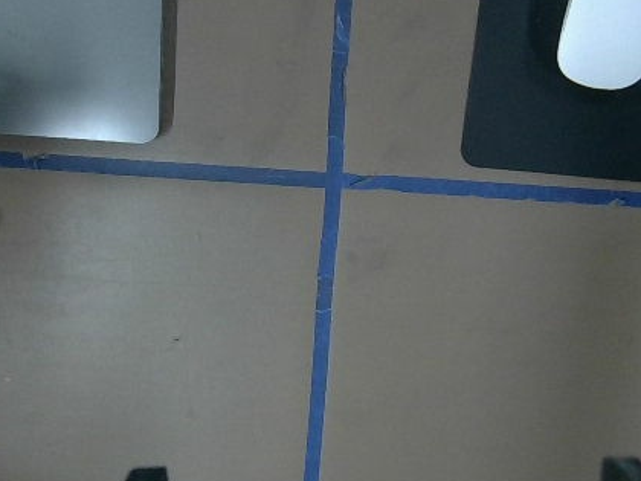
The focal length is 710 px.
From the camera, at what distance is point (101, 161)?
0.436m

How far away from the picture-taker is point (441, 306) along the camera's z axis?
1.503ft

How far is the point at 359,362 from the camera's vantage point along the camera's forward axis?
46.7 cm

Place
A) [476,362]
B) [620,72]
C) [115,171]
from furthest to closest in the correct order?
[476,362] → [115,171] → [620,72]

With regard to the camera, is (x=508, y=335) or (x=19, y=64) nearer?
(x=19, y=64)

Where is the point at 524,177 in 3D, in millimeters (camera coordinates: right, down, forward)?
(127, -39, 439)

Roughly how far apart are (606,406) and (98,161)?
1.200ft

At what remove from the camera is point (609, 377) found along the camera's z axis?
469mm

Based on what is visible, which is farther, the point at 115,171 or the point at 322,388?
the point at 322,388

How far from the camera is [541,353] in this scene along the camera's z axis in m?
0.465

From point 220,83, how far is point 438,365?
8.97 inches

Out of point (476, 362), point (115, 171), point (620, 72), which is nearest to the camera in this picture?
point (620, 72)

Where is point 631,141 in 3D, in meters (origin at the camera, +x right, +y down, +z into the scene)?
(0.191, -0.061, 0.433)

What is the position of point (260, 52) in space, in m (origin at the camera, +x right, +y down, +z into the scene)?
(-0.036, -0.112, 0.421)

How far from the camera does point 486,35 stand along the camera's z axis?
41.8 cm

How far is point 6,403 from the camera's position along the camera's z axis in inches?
18.64

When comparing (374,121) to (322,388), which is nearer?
(374,121)

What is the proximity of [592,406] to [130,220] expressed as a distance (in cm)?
32.6

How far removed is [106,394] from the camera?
47.2 cm

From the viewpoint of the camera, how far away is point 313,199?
1.450ft

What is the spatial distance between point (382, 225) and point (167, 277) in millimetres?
140

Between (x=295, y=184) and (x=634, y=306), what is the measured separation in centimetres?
23.2

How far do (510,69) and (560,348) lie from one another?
184 millimetres
